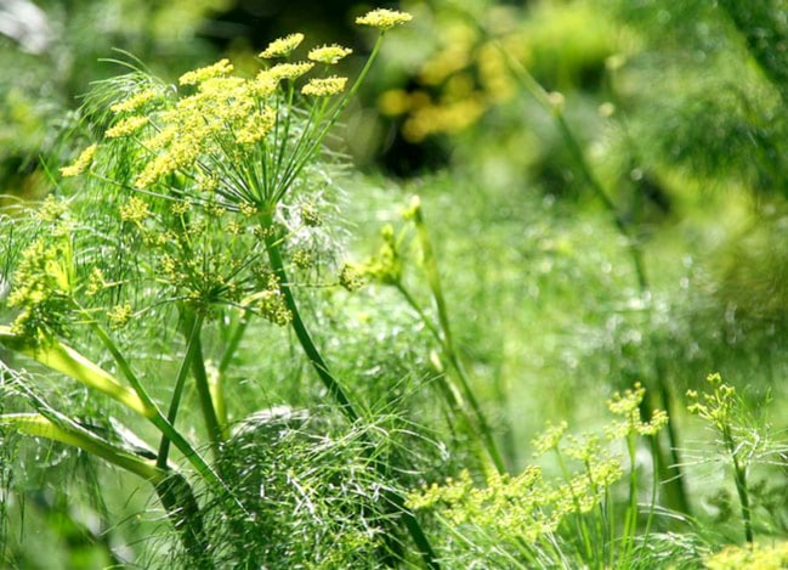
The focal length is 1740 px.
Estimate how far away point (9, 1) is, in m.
0.864
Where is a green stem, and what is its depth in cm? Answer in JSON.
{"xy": [618, 223], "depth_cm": 68.1}
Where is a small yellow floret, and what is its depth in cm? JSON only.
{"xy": [384, 18], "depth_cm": 45.2}
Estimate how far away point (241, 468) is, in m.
0.461
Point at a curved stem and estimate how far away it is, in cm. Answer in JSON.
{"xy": [449, 339], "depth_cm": 54.9}
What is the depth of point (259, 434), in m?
0.471
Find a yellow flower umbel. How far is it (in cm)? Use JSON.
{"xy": [207, 73], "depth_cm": 45.6}
